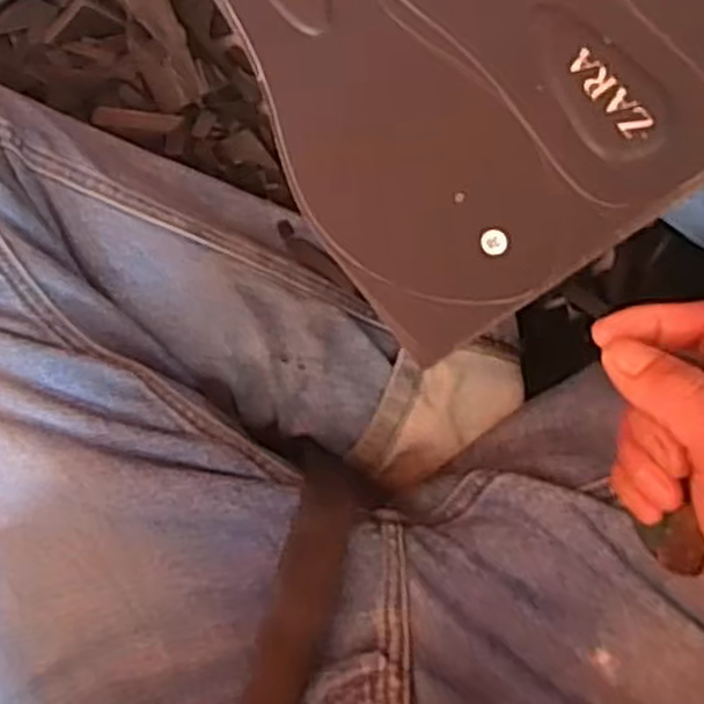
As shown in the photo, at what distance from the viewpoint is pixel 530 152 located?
38.1 cm

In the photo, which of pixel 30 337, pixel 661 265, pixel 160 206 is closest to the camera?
pixel 30 337

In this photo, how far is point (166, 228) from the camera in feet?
1.349

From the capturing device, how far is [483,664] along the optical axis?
412mm

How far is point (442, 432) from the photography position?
478 millimetres

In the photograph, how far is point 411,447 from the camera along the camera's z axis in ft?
1.577

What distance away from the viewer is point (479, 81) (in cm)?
38.3

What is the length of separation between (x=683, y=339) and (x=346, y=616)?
188mm

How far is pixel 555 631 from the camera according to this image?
0.417 meters

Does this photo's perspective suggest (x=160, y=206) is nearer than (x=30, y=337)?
No

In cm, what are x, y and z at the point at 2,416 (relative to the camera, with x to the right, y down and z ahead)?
(-16.0, 2.8, 38.1)

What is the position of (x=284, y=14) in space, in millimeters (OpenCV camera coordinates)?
(-32, -165, 390)

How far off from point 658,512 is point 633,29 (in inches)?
7.83

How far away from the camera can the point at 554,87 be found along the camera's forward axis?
379 mm

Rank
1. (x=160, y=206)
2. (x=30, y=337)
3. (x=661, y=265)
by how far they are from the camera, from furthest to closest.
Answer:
(x=661, y=265) → (x=160, y=206) → (x=30, y=337)

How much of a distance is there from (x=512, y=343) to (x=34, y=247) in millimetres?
263

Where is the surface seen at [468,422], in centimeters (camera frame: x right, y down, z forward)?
(5.8, 3.2, 48.1)

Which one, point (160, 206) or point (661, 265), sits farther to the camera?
point (661, 265)

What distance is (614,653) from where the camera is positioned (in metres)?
0.413

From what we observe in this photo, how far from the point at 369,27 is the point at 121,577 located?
0.279 metres

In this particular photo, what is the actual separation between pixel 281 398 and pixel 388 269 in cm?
10.6

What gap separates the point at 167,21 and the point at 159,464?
0.238 meters

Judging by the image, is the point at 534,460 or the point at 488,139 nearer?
the point at 488,139
